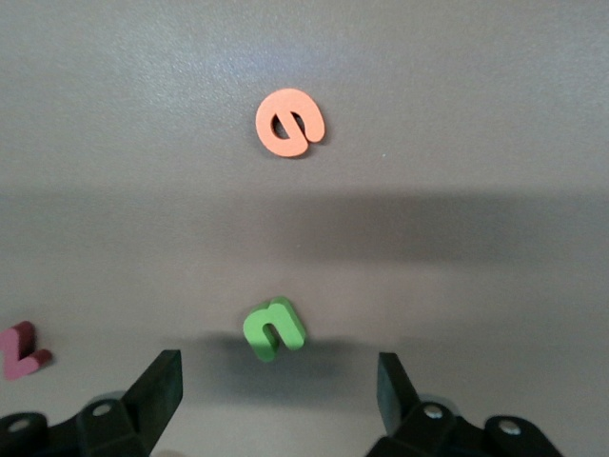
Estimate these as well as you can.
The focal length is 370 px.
Operator: Find out if the spot at pixel column 314, row 169 is farther than 70 millimeters from the camera
Return a boolean.
Robot: True
Operator: What's the distance from my viewpoint to the spot at pixel column 42, row 215?
Robot: Measured from the camera, the spot at pixel column 42, row 215 is 166 millimeters away.
Operator: Let me check the distance from the spot at pixel column 64, row 133 to the spot at pixel column 42, row 215.
Robot: The actual distance between the spot at pixel column 64, row 133 and the spot at pixel column 42, row 215 is close to 40 millimeters.
Operator: Which would the camera see as farther away: the spot at pixel column 64, row 133 or the spot at pixel column 26, row 390?
Robot: For the spot at pixel column 64, row 133 versus the spot at pixel column 26, row 390, the deeper object is the spot at pixel column 26, row 390.
Operator: Q: distance between the spot at pixel column 105, row 312 and the spot at pixel column 314, row 169?
Robot: The spot at pixel column 314, row 169 lies at a distance from the spot at pixel column 105, row 312 of about 121 millimeters.
